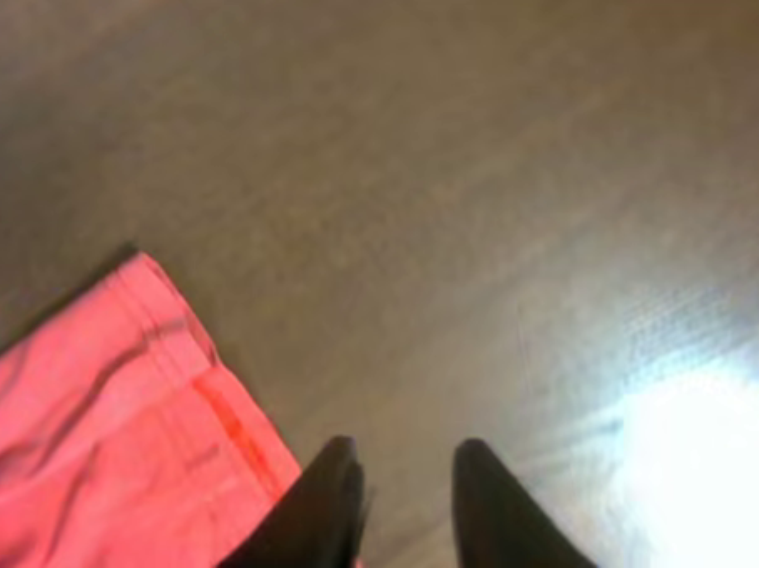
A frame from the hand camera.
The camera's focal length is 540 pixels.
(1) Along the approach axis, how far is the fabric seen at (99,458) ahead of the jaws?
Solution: About 106 mm, forward only.
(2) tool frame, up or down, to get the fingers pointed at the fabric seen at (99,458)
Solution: Shift down.
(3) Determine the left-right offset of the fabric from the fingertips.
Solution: Best guess: 134 mm to the left.
